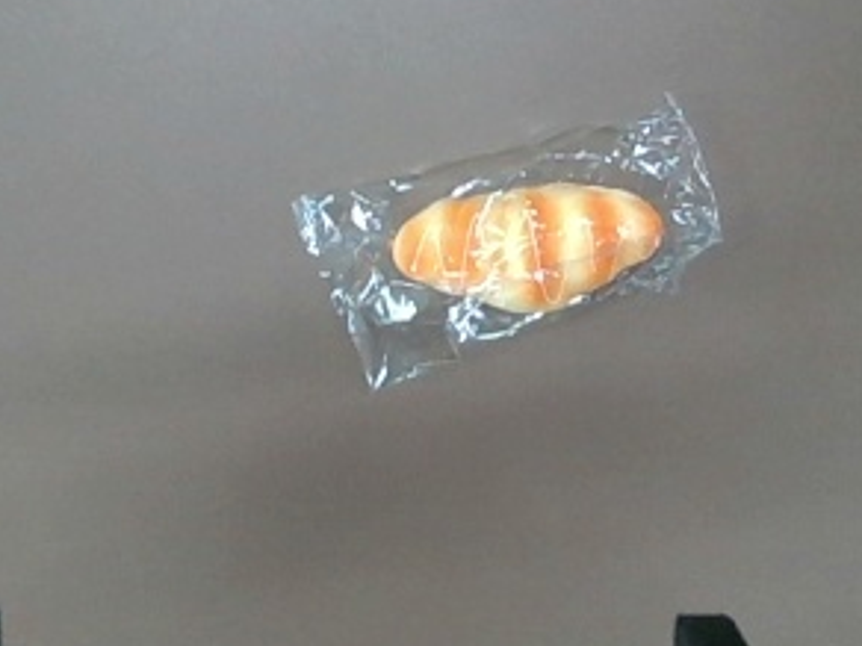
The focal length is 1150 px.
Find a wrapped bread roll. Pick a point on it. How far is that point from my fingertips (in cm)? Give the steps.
Where the fingertips would meet: at (327, 571), depth ≈ 16.3 cm
Wrapped bread roll: at (523, 246), depth ≈ 55.8 cm
Ahead = object depth − fingertip depth = 55.8 − 16.3 = 39.5 cm
Right of the fingertips ≈ 6.6 cm
Down from the fingertips ≈ -3.2 cm
Straight-line distance = √(ahead² + right² + down²) = √(39.5² + 6.6² + (-3.2)²) = 40.2 cm
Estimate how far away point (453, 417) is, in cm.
59.7
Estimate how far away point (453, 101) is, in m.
0.58
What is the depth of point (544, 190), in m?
0.57
